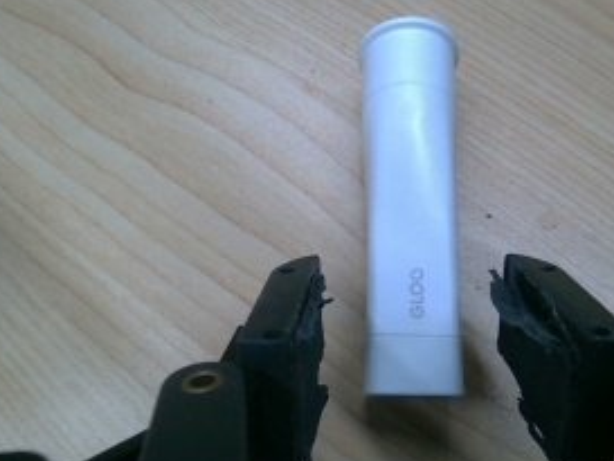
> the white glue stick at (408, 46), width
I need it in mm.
~19 mm
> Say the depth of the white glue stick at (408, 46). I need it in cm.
~11.6 cm
